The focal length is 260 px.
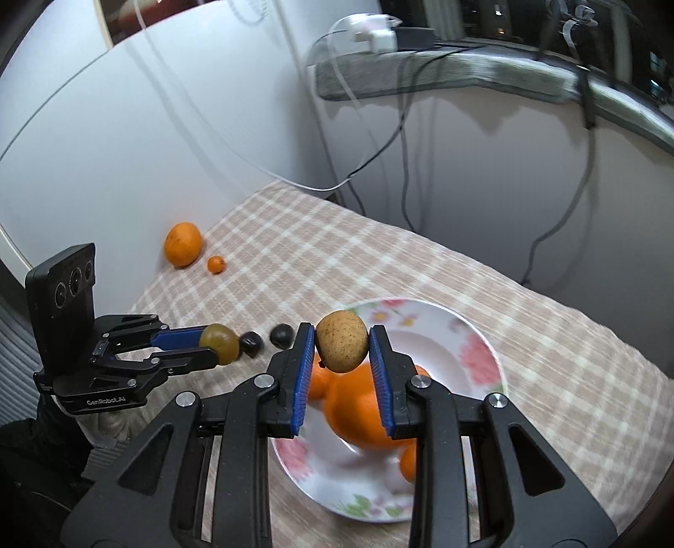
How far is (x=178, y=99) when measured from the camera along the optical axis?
292mm

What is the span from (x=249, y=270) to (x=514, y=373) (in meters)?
0.328

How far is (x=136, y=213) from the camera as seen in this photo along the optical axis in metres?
0.326

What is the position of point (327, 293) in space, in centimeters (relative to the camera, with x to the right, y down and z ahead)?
(-1.2, 2.9, 27.8)

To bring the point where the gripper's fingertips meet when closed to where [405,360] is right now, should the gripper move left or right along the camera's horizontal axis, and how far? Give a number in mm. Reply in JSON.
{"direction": "right", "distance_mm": 24}

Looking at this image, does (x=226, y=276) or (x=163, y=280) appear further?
(x=163, y=280)

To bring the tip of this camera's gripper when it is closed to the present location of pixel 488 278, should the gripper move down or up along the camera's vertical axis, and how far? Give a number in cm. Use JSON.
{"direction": "up", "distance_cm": 2.4}

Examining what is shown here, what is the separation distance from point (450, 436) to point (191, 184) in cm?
47.2

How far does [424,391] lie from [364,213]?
1.882 ft

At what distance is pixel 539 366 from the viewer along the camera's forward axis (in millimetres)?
165

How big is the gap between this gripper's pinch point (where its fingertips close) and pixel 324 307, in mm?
139

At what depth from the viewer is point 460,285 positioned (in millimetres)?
243

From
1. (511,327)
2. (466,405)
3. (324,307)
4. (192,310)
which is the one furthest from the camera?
(192,310)

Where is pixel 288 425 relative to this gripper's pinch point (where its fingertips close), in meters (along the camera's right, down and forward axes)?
(-0.016, 0.010, -0.064)

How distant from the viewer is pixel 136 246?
0.346 m

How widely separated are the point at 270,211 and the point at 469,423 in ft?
1.341

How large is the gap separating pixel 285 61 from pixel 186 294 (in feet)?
1.498

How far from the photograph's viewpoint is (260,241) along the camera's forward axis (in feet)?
1.205

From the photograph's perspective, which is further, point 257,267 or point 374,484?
point 257,267

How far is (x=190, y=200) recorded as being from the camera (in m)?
0.391

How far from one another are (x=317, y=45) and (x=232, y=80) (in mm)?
196

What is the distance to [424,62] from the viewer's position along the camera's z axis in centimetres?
24.9

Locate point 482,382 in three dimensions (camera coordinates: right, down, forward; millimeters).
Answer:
(106, 86, 157)

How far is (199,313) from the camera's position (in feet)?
0.989

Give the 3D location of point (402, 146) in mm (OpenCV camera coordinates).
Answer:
(108, -205, 402)

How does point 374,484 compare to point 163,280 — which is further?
point 163,280

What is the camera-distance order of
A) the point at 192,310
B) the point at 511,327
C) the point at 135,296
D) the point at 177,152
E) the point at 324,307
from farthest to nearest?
the point at 135,296
the point at 177,152
the point at 192,310
the point at 324,307
the point at 511,327
